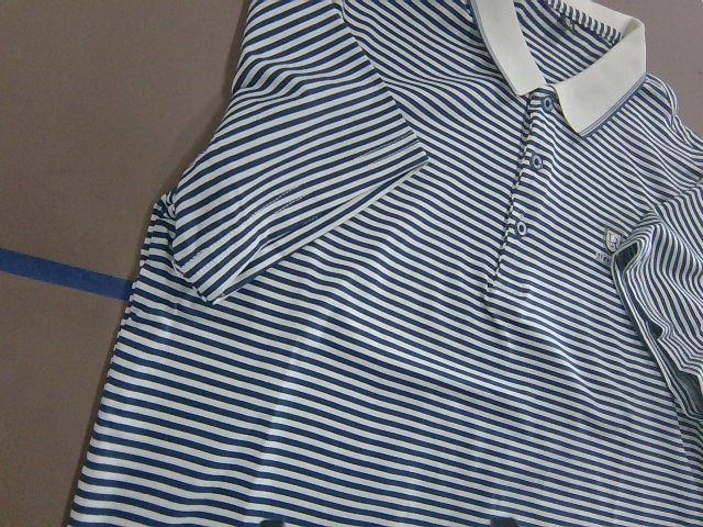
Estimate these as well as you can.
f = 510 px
Q1. Taking depth into account, what's the distance between the shirt seen at x=439, y=331 and point x=84, y=245 (inches)? Digits only.
A1. 8.0

Q2. Taking depth into account, what's the distance between point x=394, y=449 and point x=218, y=292 (inches)? Digits only.
A2. 5.4

Q3. Taking depth into account, what's the distance between point x=573, y=266 and point x=65, y=283 (inches)? Digits only.
A3. 12.8

Q4. Taking depth into account, what's the distance between point x=369, y=416 and point x=78, y=325 (inches)? Digits only.
A4. 6.2

Q5. How far does the shirt seen at x=439, y=331 lie from the point of view of this shot (inches)? Digits only.
A5. 12.5

Q6. So which is further, point x=65, y=283 or point x=394, y=449?
A6. point x=394, y=449

Q7. i need the depth for point x=573, y=266
I need it in inches. Digits only.
A7. 14.6

